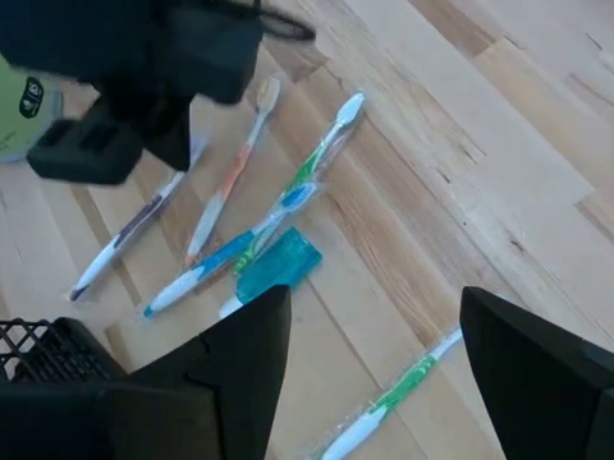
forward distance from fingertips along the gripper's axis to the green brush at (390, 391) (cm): 14.6
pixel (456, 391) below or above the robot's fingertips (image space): below
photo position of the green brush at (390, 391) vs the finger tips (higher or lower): lower
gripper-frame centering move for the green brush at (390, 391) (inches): 1.1 to the right, 6.3 down
